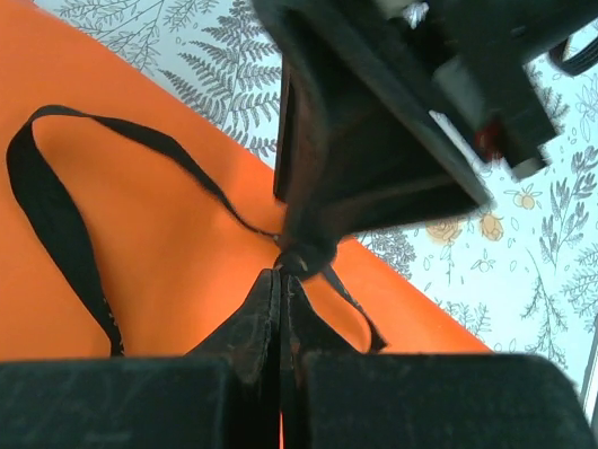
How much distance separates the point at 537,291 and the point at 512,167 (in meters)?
0.233

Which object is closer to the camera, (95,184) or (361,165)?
(361,165)

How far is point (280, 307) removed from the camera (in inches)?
4.32

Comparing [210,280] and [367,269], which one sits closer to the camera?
[210,280]

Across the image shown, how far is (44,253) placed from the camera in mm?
221

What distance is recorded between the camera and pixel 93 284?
0.224 m

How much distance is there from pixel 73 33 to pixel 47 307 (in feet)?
0.534

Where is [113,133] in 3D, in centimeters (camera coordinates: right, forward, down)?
(-10.3, 24.1, -5.1)

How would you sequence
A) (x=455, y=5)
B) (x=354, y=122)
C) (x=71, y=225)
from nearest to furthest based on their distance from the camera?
1. (x=455, y=5)
2. (x=354, y=122)
3. (x=71, y=225)

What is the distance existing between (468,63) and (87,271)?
203 millimetres

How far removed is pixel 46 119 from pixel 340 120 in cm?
19.4

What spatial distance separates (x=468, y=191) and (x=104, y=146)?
19.2 centimetres

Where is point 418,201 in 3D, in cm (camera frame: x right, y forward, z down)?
(4.0, 15.1, -0.8)

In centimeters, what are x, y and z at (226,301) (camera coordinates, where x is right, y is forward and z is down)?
(-4.0, 24.3, 4.3)

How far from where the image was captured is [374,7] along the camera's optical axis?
0.085 m

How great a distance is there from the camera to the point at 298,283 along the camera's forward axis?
13.3 cm

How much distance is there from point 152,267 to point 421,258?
17.7cm

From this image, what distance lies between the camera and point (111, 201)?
234mm

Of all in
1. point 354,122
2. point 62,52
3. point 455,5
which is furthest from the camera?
point 62,52

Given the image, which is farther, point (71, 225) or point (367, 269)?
point (367, 269)

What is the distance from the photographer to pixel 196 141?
258 mm

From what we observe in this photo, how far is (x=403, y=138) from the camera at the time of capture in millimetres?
128

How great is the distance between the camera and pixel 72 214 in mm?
227
